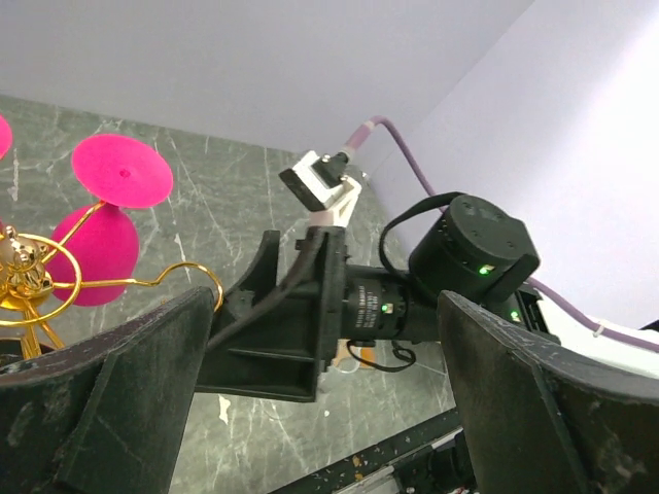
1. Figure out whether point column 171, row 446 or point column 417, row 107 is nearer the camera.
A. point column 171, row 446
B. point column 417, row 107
A
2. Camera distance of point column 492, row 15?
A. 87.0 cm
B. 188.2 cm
A
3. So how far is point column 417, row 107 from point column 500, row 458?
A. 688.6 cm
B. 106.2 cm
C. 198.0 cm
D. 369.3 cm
B
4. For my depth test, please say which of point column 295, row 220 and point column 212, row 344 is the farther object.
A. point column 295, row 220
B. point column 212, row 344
A
